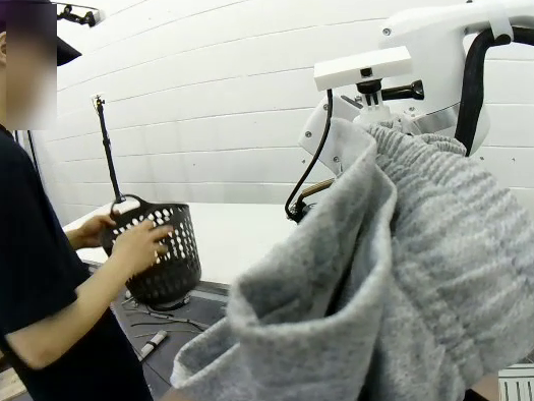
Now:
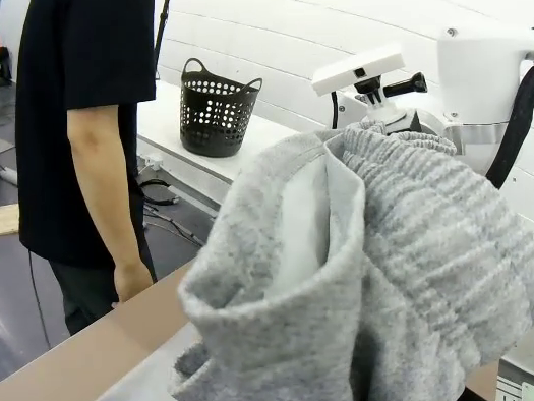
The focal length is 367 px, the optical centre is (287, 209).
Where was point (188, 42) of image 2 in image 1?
[142, 153]
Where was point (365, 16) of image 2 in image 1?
[285, 69]
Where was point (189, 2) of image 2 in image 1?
[129, 116]
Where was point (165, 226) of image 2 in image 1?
[184, 328]
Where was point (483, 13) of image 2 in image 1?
[389, 17]
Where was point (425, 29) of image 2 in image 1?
[343, 56]
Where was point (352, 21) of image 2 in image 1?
[275, 78]
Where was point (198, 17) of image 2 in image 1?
[142, 127]
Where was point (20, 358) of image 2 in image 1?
out of view
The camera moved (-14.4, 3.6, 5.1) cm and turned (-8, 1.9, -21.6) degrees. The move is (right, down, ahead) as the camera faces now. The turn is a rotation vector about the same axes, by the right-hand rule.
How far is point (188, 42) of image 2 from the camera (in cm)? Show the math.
Same point in image 1: (142, 153)
Lens distortion: too large to triangulate
Depth ≈ 208.7 cm
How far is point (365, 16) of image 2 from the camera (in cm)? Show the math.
Same point in image 1: (285, 69)
Lens distortion: too large to triangulate
Depth ≈ 162.4 cm
